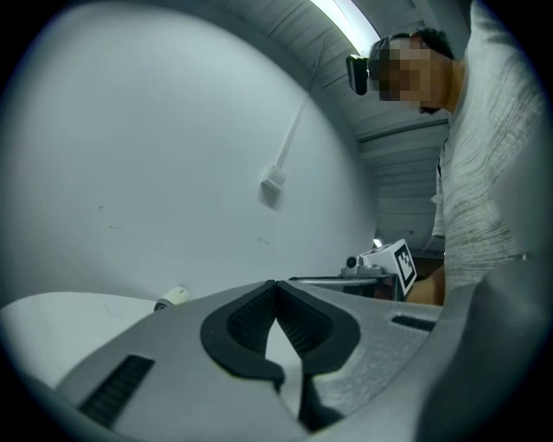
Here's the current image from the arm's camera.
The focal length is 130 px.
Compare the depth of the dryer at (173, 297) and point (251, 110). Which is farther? My answer is point (251, 110).
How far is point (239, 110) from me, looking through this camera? Roughly 0.468 m.
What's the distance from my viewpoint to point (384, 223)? I'd say 3.121 m.
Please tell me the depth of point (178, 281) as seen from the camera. It's roughly 0.347 m from the lens.
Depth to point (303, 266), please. It's about 0.712 m away.
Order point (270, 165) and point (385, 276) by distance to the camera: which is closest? It's point (385, 276).
